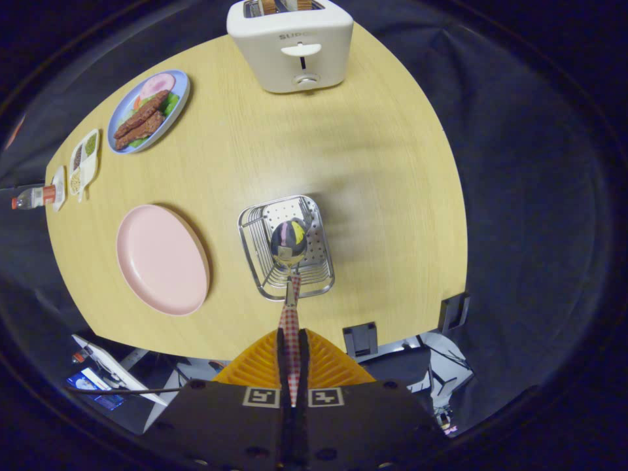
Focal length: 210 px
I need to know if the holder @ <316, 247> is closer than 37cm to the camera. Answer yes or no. yes
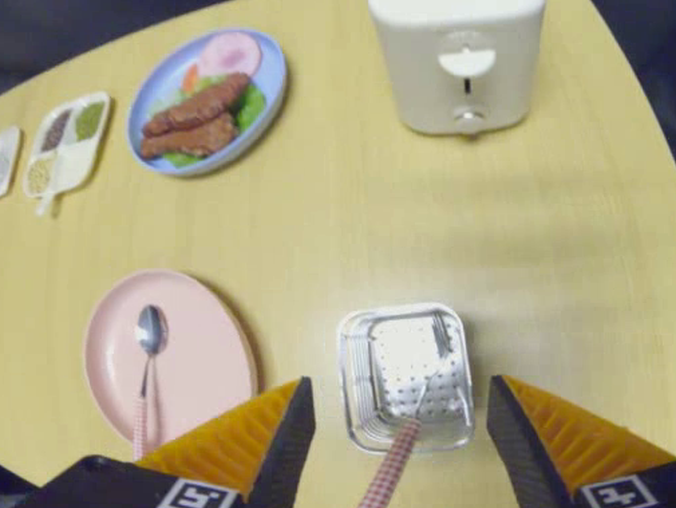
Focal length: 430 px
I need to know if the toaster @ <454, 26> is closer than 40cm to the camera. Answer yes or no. yes
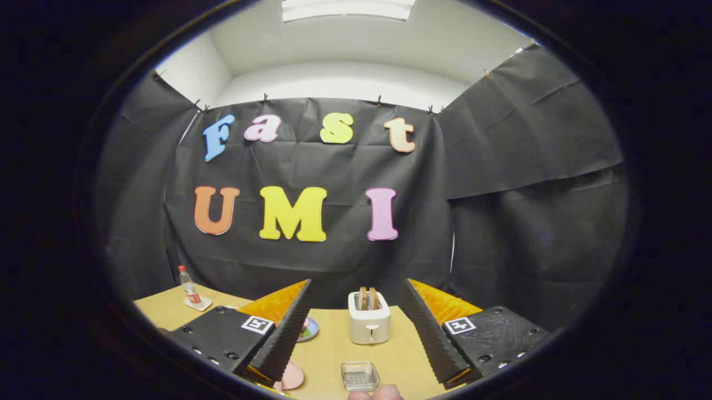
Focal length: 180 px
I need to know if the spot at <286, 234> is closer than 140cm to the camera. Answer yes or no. yes
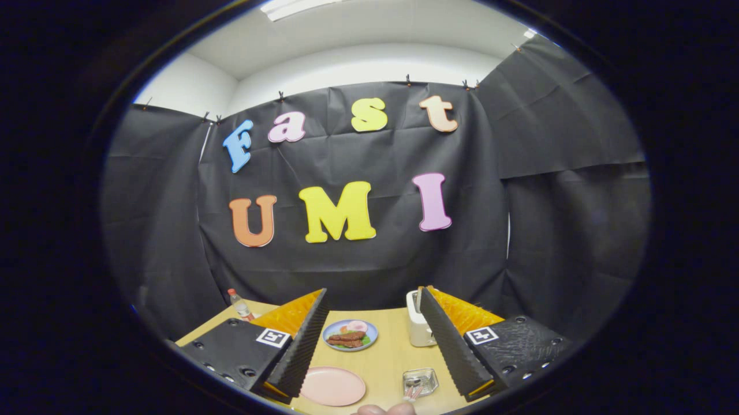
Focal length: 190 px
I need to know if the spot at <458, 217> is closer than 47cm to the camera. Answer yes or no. no
